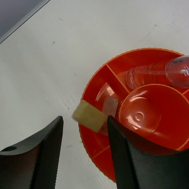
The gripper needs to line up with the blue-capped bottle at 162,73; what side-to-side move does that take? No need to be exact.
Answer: 8 centimeters to the right, approximately.
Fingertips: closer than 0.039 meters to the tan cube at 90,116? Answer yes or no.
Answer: yes
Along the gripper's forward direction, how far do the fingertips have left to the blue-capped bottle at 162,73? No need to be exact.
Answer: Around 4 centimeters to go.
